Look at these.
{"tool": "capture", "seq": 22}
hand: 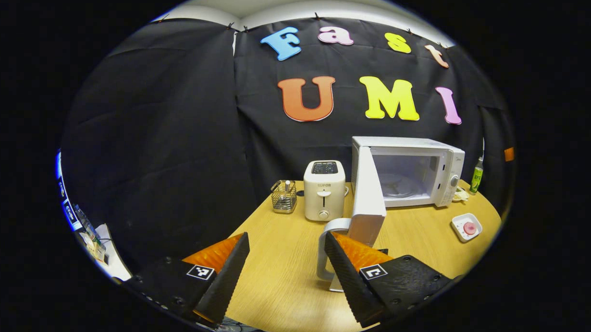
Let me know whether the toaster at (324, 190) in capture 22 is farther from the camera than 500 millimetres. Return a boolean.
false
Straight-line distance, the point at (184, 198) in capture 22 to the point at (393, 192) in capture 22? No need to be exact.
865 millimetres
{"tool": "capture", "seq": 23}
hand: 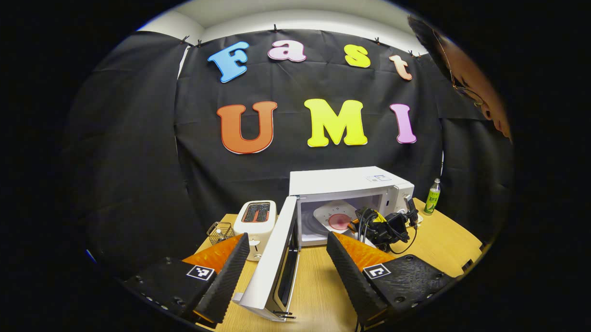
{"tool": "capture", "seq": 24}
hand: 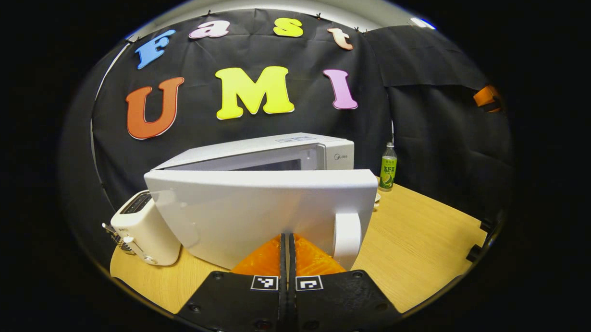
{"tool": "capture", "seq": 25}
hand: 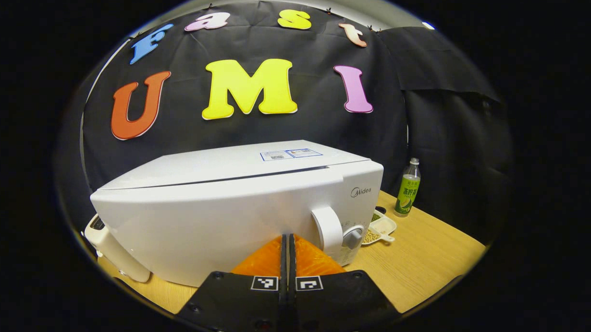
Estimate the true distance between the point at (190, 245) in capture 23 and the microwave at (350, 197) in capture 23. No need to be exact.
863 millimetres
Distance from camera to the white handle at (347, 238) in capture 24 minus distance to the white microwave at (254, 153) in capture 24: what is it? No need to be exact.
-133 millimetres
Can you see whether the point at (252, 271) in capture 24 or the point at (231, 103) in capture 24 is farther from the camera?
the point at (231, 103) in capture 24
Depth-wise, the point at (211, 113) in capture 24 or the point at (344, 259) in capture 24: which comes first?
the point at (344, 259) in capture 24
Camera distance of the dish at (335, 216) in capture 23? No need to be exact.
521 millimetres
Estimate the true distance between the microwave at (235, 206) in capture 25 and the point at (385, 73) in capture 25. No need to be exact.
970 millimetres
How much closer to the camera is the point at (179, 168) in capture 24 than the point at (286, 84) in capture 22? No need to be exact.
511 millimetres
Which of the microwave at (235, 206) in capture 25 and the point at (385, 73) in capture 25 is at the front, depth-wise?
the microwave at (235, 206) in capture 25
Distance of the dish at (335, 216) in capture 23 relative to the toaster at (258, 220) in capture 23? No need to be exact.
282 millimetres
